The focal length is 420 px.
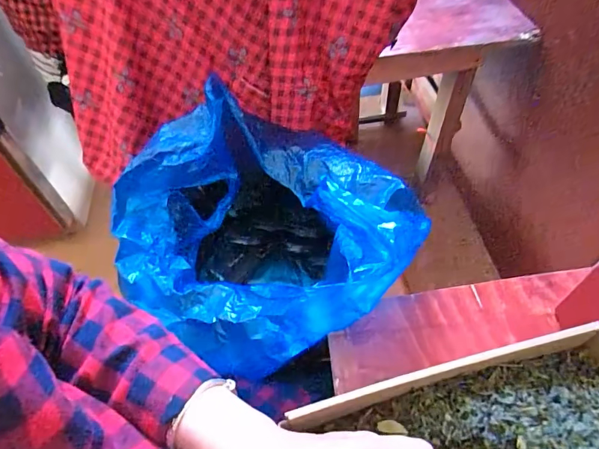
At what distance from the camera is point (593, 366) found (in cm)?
34.6

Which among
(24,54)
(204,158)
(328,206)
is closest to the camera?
(328,206)

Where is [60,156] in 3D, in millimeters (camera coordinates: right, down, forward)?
(-813, -230, 1418)

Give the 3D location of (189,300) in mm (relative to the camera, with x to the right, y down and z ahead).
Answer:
(-116, 80, 437)

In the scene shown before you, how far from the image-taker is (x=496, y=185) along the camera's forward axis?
1.205 metres

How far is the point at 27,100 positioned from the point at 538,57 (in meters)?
1.418

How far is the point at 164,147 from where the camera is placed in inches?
19.49

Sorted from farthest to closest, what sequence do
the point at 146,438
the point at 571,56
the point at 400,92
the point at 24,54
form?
the point at 400,92 → the point at 24,54 → the point at 571,56 → the point at 146,438

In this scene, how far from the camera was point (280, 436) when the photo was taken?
10.91 inches

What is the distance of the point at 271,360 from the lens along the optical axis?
16.40 inches

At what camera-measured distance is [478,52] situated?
84.2cm

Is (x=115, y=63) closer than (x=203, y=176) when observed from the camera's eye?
No

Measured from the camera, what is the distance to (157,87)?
0.650 metres

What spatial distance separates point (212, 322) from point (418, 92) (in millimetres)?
1390

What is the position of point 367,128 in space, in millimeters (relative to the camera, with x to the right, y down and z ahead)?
(253, -359, 1547)

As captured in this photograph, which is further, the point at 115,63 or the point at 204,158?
the point at 115,63

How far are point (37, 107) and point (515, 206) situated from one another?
1.491 metres

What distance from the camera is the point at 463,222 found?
129.8cm

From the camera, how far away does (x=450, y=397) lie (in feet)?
1.073

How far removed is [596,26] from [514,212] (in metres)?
0.521

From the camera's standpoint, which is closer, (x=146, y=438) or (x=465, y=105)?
(x=146, y=438)

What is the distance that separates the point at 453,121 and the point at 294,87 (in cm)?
61.6

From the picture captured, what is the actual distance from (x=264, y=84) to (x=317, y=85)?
8.4cm
